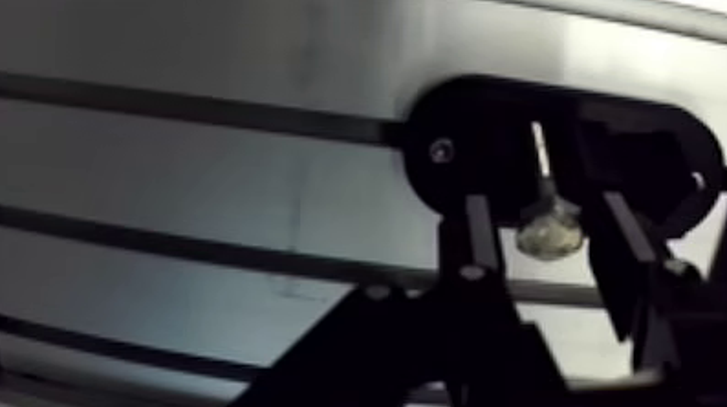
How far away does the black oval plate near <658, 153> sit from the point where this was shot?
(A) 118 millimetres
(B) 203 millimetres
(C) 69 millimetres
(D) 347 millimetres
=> (B) 203 millimetres
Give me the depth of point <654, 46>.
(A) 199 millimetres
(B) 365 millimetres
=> (A) 199 millimetres
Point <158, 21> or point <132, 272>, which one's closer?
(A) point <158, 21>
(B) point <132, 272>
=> (A) point <158, 21>
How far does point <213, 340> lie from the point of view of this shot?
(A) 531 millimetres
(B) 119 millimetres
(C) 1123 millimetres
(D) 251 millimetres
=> (D) 251 millimetres
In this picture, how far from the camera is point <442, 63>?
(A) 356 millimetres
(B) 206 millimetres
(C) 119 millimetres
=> (B) 206 millimetres
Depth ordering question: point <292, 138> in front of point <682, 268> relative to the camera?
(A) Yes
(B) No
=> (B) No
